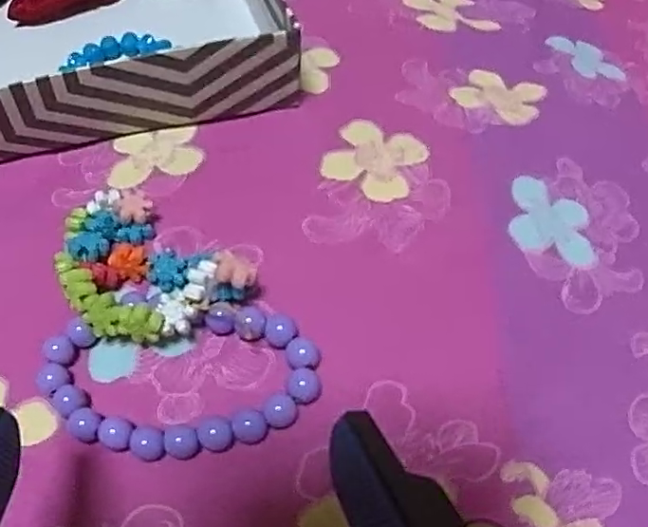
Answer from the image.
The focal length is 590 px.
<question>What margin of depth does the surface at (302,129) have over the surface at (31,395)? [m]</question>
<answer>0.071 metres</answer>
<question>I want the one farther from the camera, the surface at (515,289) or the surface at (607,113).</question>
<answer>the surface at (607,113)</answer>
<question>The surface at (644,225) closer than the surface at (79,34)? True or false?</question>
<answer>true</answer>
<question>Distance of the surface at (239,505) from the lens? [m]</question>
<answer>0.139 metres</answer>
